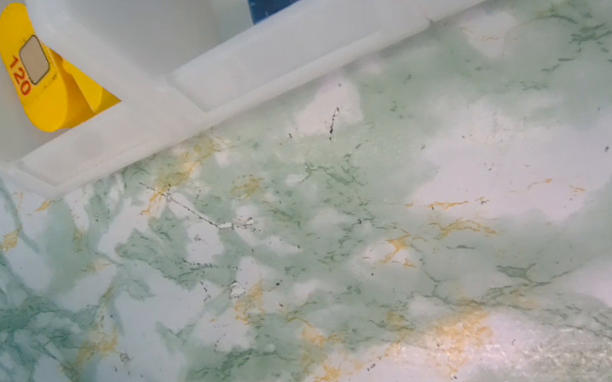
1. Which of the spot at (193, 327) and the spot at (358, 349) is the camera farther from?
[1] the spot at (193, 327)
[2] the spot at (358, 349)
1
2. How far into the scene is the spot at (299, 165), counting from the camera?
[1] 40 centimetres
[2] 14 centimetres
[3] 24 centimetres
3
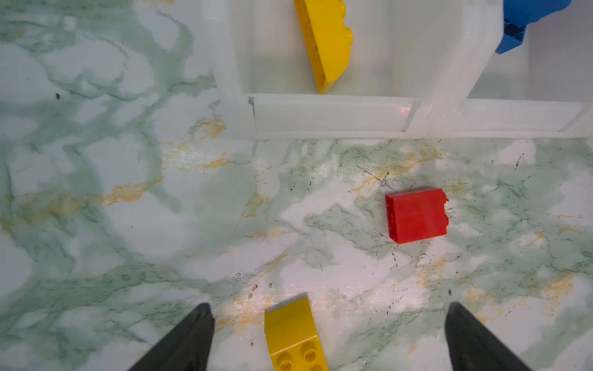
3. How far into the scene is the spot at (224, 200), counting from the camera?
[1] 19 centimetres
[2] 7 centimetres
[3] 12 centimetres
1
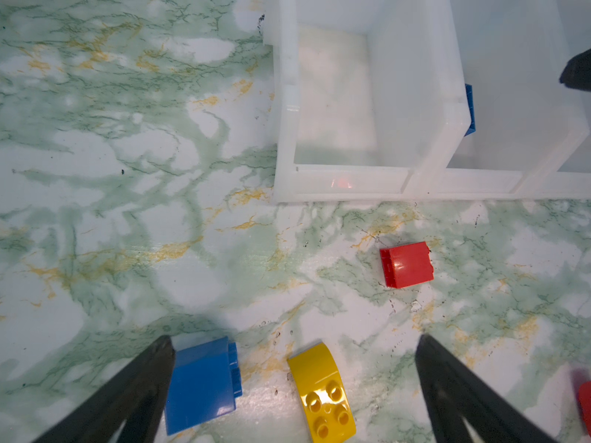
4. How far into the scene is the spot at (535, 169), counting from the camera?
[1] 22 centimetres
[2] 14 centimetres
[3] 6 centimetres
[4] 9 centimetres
1
